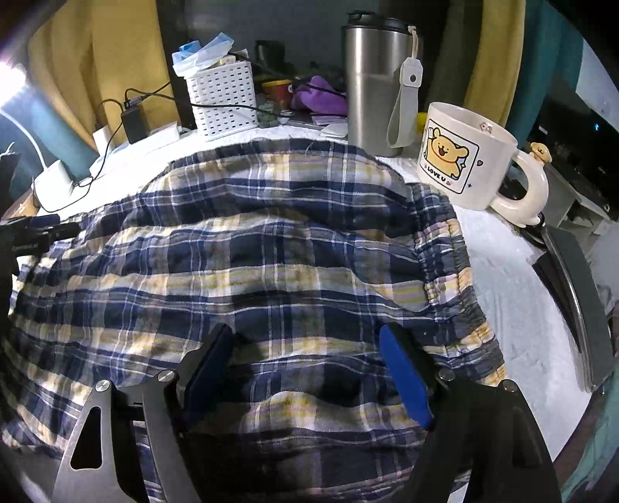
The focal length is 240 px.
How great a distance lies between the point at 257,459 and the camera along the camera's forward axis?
73 mm

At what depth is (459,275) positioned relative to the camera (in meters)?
0.104

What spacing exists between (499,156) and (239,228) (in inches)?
8.48

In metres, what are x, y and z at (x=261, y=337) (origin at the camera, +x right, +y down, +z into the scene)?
(-0.022, 0.034, 0.109)

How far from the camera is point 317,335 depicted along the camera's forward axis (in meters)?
0.107

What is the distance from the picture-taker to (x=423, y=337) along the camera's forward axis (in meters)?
0.104

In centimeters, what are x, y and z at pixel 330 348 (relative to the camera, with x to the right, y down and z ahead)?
(1.0, 3.7, 10.3)

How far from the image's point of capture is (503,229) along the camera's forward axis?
0.172 metres

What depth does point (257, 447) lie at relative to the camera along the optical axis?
0.250 ft

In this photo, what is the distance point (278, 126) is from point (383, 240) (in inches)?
11.03

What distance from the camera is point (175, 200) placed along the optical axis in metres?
0.136

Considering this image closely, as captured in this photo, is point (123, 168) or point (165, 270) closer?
point (165, 270)

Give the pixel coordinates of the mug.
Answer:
(464,155)

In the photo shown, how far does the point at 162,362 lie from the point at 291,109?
0.410 meters

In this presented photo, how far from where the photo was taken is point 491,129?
0.555ft

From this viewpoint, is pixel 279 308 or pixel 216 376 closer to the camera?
pixel 216 376

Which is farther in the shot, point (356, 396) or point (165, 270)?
point (165, 270)

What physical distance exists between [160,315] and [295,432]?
94 mm
